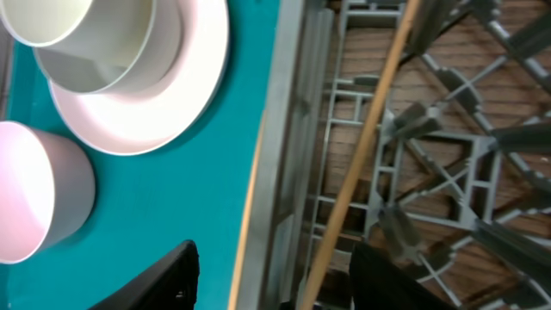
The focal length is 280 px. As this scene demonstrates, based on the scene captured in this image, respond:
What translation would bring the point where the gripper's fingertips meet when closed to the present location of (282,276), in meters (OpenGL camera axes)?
(0.005, -0.030, -0.051)

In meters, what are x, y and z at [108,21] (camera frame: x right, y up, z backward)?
(-0.097, 0.078, -0.162)

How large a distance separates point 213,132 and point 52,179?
12.9cm

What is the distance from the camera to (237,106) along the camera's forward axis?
223 mm

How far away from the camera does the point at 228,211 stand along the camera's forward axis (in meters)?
0.23

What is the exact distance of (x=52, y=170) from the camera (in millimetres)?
217

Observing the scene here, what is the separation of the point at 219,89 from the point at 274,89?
12.9 centimetres

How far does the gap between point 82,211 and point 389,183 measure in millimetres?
258

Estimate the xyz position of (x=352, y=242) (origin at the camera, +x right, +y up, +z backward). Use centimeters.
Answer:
(5.3, -5.9, -18.4)

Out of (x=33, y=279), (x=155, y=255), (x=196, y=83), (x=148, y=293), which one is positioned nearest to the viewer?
(x=148, y=293)

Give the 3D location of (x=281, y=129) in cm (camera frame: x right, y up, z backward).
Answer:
(0.3, 0.9, -10.9)

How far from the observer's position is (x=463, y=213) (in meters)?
0.16

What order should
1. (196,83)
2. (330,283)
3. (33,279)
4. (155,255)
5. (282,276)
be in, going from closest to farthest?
(282,276) → (330,283) → (196,83) → (155,255) → (33,279)

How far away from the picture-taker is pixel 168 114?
0.767ft

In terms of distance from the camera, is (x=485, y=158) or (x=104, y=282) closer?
(x=485, y=158)

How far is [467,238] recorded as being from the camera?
6.48 inches

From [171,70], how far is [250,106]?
0.248 ft

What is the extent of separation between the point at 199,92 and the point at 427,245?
197 millimetres

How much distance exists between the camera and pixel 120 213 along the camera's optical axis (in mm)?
258

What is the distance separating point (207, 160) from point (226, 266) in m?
0.09

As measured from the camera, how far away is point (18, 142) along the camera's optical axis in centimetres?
25.5

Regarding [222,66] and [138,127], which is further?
[138,127]

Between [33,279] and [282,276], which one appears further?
[33,279]

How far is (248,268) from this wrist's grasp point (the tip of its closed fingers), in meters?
0.03

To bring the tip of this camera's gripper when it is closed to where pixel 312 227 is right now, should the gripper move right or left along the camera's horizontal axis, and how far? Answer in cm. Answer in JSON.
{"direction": "right", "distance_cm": 2.7}

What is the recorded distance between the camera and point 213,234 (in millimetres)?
229

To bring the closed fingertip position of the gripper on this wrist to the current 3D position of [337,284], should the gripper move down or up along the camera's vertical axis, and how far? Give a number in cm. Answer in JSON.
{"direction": "down", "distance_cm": 5.9}
